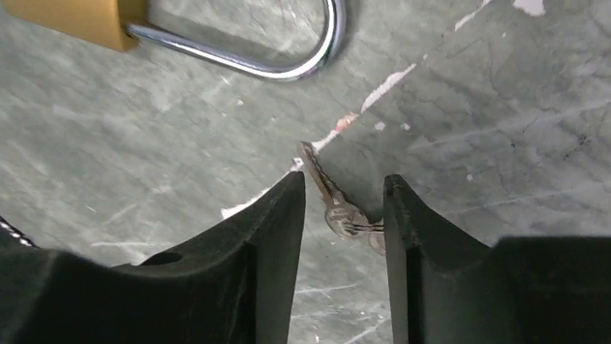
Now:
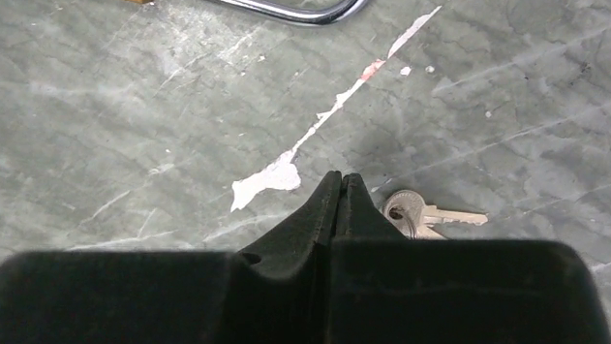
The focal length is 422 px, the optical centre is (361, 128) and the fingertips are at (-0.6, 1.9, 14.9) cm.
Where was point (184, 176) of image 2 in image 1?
[180, 198]
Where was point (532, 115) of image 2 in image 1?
[519, 184]
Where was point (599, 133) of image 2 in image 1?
[601, 211]
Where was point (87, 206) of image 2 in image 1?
[105, 212]
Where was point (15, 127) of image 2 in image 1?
[46, 141]
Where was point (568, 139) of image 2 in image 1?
[563, 212]
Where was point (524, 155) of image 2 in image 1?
[510, 223]
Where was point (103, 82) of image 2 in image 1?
[108, 111]
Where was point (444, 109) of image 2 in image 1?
[422, 168]
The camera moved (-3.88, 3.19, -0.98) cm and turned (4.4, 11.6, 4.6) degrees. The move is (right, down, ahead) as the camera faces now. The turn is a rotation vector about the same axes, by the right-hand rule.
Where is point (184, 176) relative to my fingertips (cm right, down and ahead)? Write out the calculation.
In image 1: (180, 198)
Lens distortion: small
Without the rotation = (180, 198) rotated by (-4.4, -11.6, -4.6) degrees = (72, 263)
Disparity in x = 72 - 184 = -112 px
Pixels from centre = 72 - 361 = -289 px
Depth = (focal length · move right - pixels from centre · move ahead) / disparity = (422 · (-3.88) - (-289) · (-0.98)) / (-112) = (-1637.36 - 283.22) / (-112) = -1920.58 / (-112) = 17.1 cm
Right of the camera = (x - centre x) · depth / focal length = (184 - 361) · 17.1 / 422 = -7.2 cm
Down from the camera = (y - centre y) · depth / focal length = (176 - 128) · 17.1 / 422 = 1.9 cm
Offset = (right, down, depth) - fingertips = (-7.2, 1.9, 17.1) - (-0.6, 1.9, 14.9) = (-6.6, 0.0, 2.2) cm
Between the fingers? no
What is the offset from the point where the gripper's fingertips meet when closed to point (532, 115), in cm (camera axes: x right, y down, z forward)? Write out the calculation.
In image 1: (519, 184)
Lens distortion: small
Without the rotation = (519, 184) rotated by (-4.4, -11.6, -4.6) degrees = (434, 204)
Disparity in x = 434 - 532 = -98 px
Pixels from centre = 434 - 361 = 73 px
Depth = (focal length · move right - pixels from centre · move ahead) / disparity = (422 · (-3.88) - 73 · (-0.98)) / (-98) = (-1637.36 - (-71.54)) / (-98) = -1565.82 / (-98) = 16.0 cm
Right of the camera = (x - centre x) · depth / focal length = (532 - 361) · 16.0 / 422 = 6.5 cm
Down from the camera = (y - centre y) · depth / focal length = (115 - 128) · 16.0 / 422 = -0.5 cm
Offset = (right, down, depth) - fingertips = (6.5, -0.5, 16.0) - (-0.6, 1.9, 14.9) = (7.1, -2.4, 1.1) cm
Between the fingers? no
